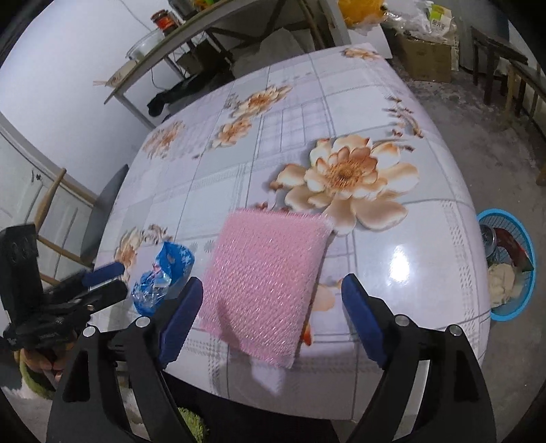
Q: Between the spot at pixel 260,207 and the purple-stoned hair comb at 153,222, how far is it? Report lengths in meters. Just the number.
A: can't see any purple-stoned hair comb
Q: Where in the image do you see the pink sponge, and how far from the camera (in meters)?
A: 263,283, 0.131 m
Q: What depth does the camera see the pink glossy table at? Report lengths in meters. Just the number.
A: not in frame
